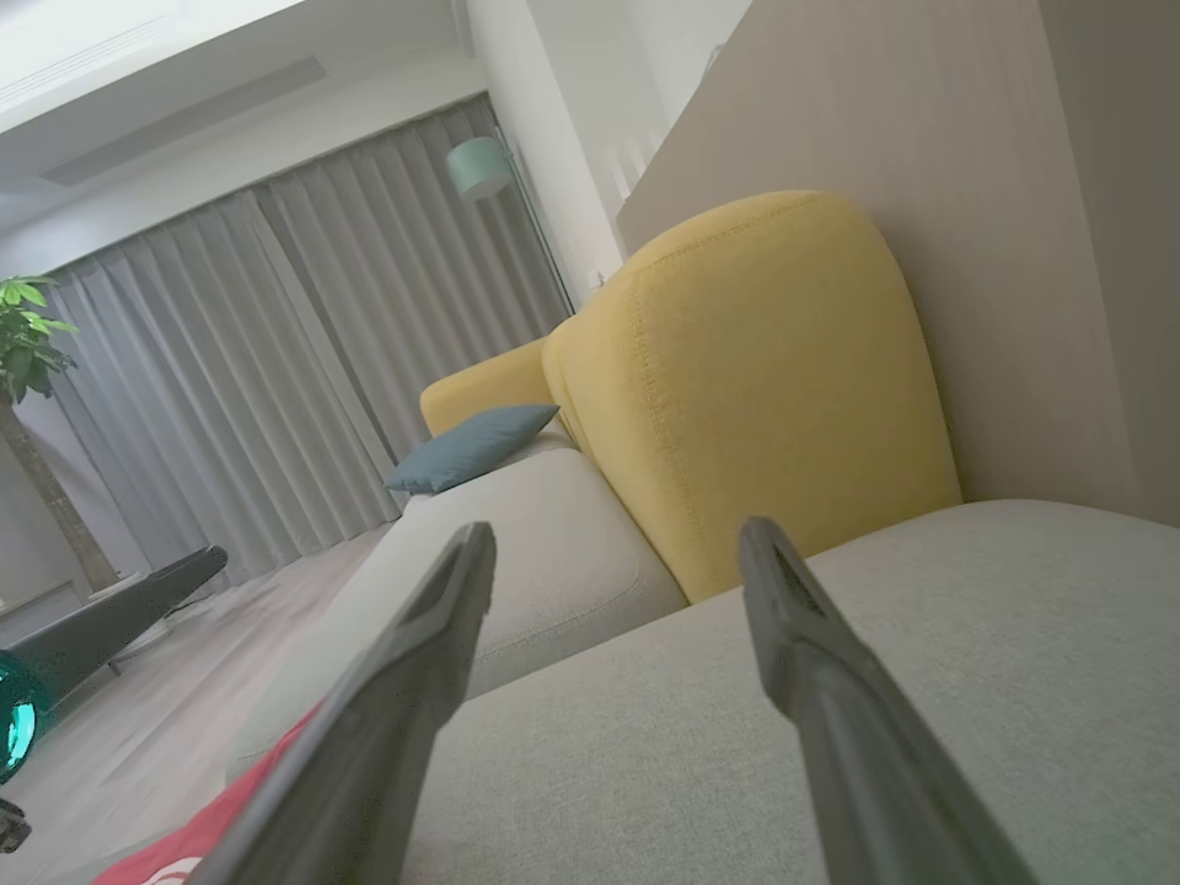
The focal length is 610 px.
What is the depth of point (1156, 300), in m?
0.422
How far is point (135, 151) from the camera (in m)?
3.095
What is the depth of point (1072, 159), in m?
0.404
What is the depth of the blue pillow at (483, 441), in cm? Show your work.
Real span ≈ 53.3 cm
Edges: (400, 489), (550, 404)
Span in the image = sqrt((550 - 400)^2 + (489 - 404)^2) = 172 px
Distance from the camera = focal length * real span / span in the image = 610 * 53.3 / 172 = 189.0 cm
